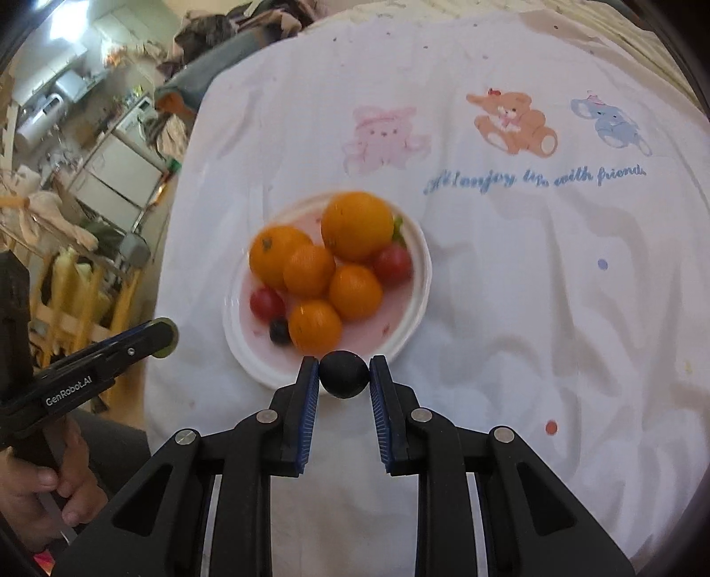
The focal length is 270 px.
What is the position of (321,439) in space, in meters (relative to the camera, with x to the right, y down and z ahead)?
(-0.018, 0.112, 0.192)

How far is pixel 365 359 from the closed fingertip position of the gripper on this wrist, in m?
0.070

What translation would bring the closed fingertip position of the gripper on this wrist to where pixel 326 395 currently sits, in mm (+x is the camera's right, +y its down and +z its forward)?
(-15, 43, 78)

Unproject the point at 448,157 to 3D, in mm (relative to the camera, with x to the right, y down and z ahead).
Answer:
(106, -141, 240)

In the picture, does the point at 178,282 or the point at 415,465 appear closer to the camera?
the point at 415,465

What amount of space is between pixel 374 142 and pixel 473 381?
0.934 ft

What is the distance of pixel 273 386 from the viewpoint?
7.89 inches

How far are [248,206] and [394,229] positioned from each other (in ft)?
0.658

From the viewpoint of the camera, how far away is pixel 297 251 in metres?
0.213

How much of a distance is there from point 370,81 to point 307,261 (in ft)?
1.215

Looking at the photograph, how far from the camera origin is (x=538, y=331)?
0.519 feet

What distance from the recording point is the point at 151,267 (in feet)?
4.788

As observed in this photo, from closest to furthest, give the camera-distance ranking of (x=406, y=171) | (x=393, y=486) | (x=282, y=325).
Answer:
(x=393, y=486) < (x=282, y=325) < (x=406, y=171)

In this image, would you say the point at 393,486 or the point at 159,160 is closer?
the point at 393,486

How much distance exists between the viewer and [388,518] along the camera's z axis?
0.139m

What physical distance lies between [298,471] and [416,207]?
0.235 metres

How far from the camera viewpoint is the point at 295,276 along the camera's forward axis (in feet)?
0.685

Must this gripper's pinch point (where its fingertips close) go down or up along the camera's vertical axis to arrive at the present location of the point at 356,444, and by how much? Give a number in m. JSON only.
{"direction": "down", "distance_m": 0.073}

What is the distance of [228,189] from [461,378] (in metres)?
0.376

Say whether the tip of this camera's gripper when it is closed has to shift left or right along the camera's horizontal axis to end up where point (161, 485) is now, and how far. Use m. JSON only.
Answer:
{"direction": "left", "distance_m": 0.049}

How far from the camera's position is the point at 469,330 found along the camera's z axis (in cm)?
18.2

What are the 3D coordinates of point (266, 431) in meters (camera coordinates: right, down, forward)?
(-0.022, 0.039, 0.070)

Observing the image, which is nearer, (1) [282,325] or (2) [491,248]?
(2) [491,248]

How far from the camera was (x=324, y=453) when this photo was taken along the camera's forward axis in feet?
0.607

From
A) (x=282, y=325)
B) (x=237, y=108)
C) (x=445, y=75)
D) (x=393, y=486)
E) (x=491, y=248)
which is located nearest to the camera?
(x=393, y=486)

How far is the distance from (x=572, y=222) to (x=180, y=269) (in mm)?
438

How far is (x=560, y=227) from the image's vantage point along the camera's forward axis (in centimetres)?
17.1
